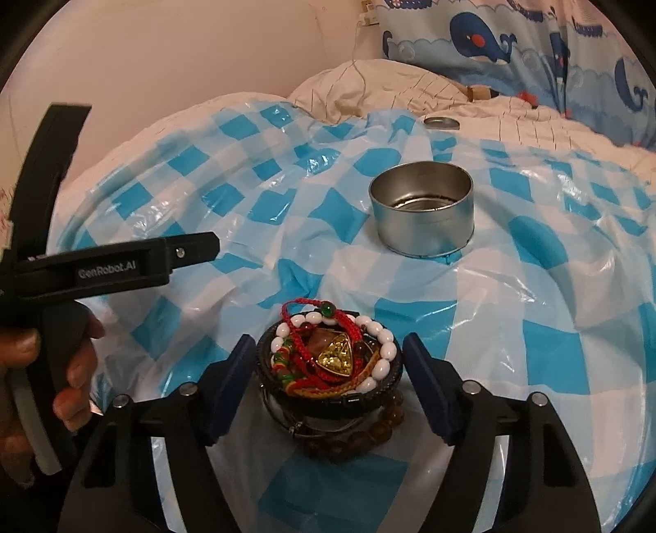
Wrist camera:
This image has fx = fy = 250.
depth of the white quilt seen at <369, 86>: 67.5 cm
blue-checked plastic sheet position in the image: <245, 172>
